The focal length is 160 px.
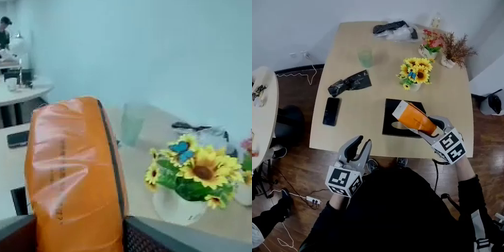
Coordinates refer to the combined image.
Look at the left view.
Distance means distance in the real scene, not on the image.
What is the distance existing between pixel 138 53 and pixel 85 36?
700mm

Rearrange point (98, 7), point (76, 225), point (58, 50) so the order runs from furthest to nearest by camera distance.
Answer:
point (58, 50) → point (98, 7) → point (76, 225)

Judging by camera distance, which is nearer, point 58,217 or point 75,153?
point 58,217

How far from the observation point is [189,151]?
0.286 meters

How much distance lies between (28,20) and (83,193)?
3.920m

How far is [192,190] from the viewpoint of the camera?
0.995 feet

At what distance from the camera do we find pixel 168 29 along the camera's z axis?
2.918 feet

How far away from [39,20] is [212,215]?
313.9 cm

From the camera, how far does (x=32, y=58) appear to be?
2.777 m

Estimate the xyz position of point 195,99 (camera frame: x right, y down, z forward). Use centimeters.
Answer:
(37.7, -14.5, 88.2)

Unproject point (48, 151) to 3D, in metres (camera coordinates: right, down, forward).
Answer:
(-0.049, 0.016, 0.093)

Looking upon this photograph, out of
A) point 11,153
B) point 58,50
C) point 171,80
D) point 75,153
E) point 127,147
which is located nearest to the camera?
point 75,153

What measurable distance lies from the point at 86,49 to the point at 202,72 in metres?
1.117

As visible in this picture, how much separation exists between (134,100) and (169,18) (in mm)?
581

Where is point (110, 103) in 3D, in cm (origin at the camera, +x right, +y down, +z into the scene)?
(-13.6, -19.7, 140.6)

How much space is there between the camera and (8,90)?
37.09 inches

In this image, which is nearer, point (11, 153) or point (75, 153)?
point (75, 153)

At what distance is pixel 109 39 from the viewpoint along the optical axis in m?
1.240

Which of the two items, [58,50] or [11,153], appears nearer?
[11,153]

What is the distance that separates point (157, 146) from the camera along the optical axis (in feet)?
2.023

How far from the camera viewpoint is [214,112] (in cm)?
81.8

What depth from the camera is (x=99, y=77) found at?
144.1 centimetres

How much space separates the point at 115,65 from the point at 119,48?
0.137 m
